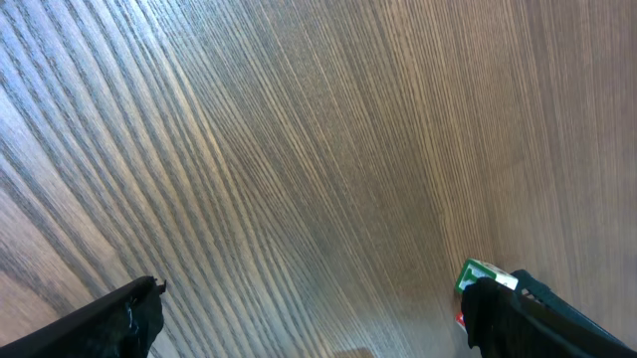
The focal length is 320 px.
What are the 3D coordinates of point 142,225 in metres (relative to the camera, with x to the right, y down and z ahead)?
(-0.091, 0.024, 0.166)

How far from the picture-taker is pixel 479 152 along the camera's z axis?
0.25m

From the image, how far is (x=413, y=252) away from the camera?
24.7cm

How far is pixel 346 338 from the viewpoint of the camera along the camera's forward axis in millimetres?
240

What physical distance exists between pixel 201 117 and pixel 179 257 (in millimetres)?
77

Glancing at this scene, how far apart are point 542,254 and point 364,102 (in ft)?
0.85

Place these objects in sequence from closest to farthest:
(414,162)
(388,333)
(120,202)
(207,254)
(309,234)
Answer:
(120,202)
(207,254)
(309,234)
(414,162)
(388,333)

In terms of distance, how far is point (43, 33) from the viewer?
0.439 ft

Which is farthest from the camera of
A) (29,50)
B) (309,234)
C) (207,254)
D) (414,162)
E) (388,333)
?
(388,333)

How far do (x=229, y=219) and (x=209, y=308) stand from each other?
57 mm

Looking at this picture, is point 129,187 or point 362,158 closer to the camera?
point 129,187

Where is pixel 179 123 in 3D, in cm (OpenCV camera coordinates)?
(-7.0, -2.8, 16.2)

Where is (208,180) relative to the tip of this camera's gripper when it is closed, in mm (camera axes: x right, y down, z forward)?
(-59, -33, 79)

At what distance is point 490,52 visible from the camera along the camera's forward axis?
0.23 meters

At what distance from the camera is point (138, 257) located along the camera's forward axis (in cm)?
16.9

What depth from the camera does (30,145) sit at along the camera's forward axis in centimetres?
14.1

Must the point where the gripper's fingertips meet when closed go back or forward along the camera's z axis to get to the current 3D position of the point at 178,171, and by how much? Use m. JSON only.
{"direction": "forward", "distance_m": 0.072}

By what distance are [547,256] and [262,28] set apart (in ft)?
1.13

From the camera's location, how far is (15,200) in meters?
0.14

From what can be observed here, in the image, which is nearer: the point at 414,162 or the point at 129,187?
the point at 129,187

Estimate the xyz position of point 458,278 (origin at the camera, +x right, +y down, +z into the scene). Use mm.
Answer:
(119, 85, 276)

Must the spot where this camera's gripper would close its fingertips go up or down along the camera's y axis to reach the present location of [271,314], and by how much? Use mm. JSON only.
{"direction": "down", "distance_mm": 54}

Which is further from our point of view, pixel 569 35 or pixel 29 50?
pixel 569 35

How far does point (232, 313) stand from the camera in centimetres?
19.8

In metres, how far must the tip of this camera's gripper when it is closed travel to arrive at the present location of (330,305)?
0.14

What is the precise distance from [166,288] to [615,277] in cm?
50.8

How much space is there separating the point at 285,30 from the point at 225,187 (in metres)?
0.09
